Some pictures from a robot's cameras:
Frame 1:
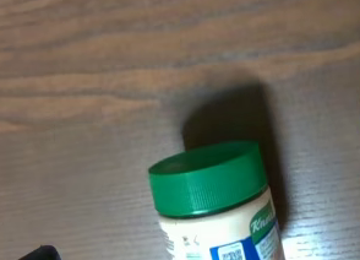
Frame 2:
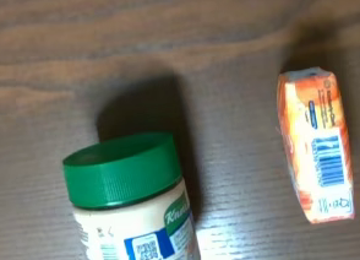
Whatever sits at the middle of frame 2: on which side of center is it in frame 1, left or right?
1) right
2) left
1
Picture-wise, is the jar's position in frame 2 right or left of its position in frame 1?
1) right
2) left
2
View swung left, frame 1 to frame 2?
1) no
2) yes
1
